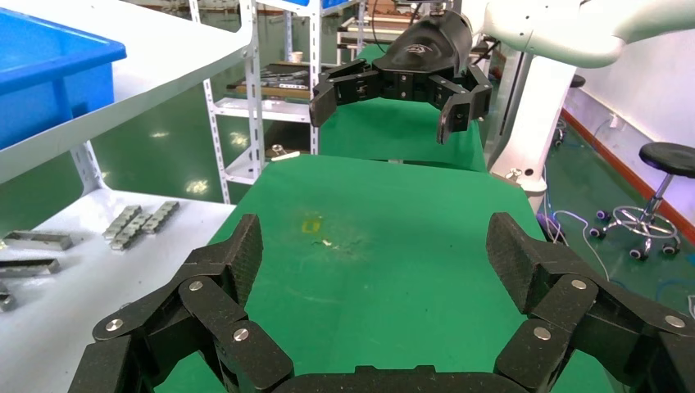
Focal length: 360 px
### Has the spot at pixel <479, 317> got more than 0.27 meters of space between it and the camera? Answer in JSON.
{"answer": true}

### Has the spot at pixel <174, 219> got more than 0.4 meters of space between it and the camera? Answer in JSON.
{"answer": true}

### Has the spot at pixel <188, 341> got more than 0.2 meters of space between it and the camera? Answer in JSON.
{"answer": false}

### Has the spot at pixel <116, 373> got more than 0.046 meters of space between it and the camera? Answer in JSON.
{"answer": true}

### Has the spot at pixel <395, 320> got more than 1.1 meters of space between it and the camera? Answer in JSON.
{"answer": false}

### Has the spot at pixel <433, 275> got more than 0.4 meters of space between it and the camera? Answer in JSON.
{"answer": true}

